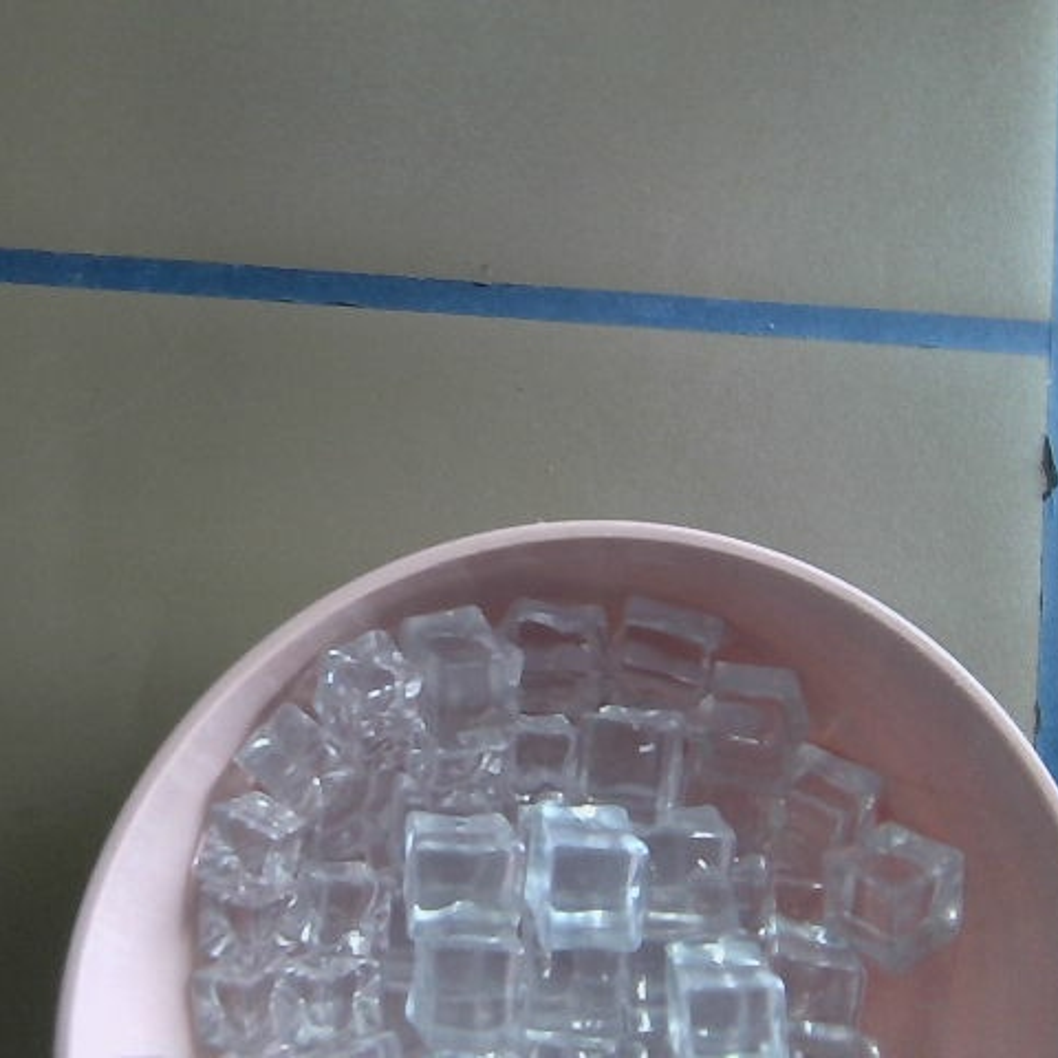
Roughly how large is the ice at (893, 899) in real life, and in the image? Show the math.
True size ≈ 3.4 cm
Edges: (893, 823), (893, 970)
Apparent size = 970 - 823 = 147 px
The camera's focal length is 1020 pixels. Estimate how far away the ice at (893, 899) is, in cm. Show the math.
Depth = focal length * true size / apparent size = 1020 * 3.4 / 147 = 23.6 cm
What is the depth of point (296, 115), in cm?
30.1
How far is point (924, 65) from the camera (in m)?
0.305
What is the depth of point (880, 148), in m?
0.303
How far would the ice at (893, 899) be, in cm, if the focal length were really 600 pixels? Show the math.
Depth = focal length * true size / apparent size = 600 * 3.4 / 147 = 13.9 cm
